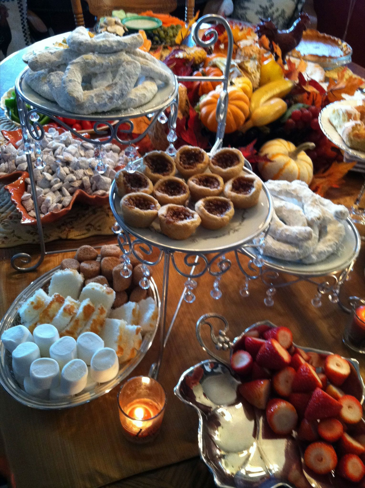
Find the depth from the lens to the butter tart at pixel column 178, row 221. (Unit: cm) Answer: Depth: 57 centimetres.
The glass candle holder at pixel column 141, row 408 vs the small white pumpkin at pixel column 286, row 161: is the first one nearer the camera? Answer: yes
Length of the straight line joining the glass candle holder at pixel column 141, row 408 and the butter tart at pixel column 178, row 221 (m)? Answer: Around 0.24 metres, point to point.
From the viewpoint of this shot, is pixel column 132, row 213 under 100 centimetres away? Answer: yes
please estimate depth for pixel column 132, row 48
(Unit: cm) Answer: That's 61 centimetres.
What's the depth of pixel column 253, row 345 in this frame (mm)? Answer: The camera is 655 millimetres from pixel column 253, row 345.
